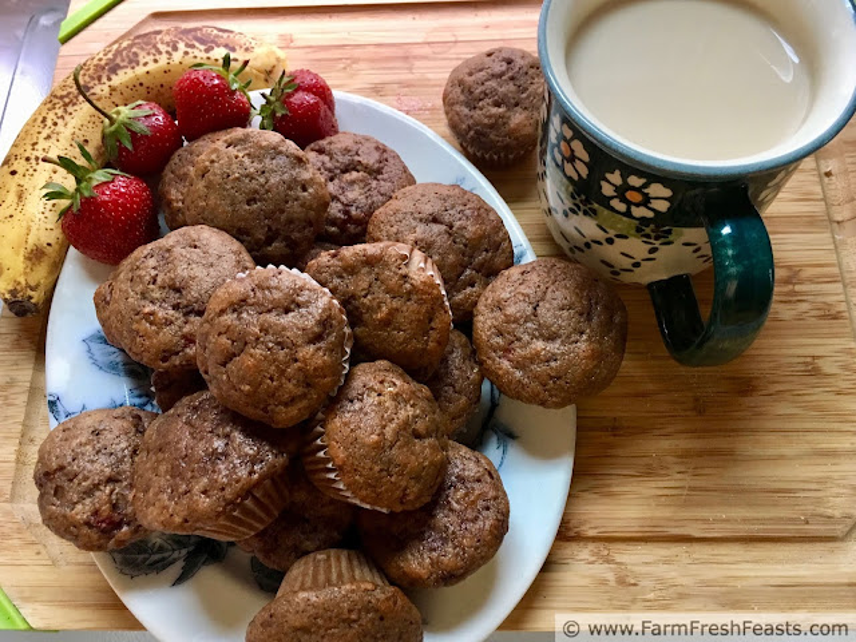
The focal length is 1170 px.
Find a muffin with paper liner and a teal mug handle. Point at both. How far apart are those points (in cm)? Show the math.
Muffin with paper liner: pixel (210, 471), depth: about 34.2 cm
Teal mug handle: pixel (729, 286), depth: about 32.7 cm
Offset in the image plane: about 15.7 cm
Depth offset = 34.2 - 32.7 = 1.5 cm
Distance = sqrt(offset in the image plane^2 + depth offset^2) = sqrt(15.7^2 + 1.5^2) = 15.8 cm
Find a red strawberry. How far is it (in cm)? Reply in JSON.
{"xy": [103, 210], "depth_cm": 39.1}
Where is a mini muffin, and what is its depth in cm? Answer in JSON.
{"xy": [248, 191], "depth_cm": 37.9}
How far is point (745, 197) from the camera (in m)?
0.337
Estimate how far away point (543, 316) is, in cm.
37.8
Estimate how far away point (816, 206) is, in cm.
44.0
